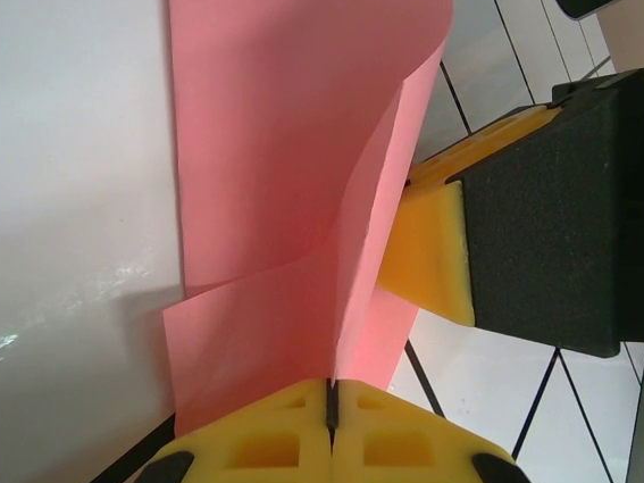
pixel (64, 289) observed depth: 0.080 meters
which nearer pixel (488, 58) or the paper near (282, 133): The paper near (282, 133)
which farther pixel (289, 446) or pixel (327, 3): Pixel (327, 3)
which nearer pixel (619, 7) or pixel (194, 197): Pixel (194, 197)
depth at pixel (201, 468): 0.061 meters
